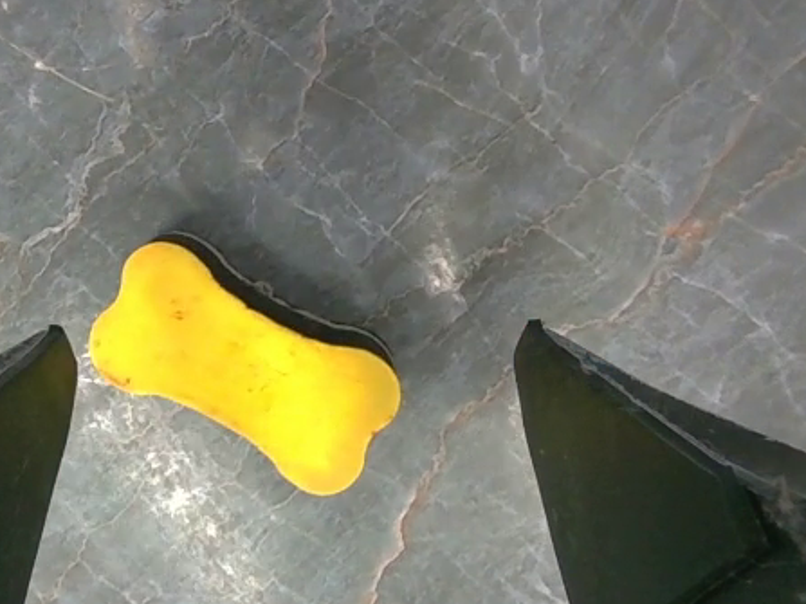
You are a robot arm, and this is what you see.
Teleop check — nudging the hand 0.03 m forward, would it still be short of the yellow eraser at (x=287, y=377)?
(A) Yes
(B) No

B

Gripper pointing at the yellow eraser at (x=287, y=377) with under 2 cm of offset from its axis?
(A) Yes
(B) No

B

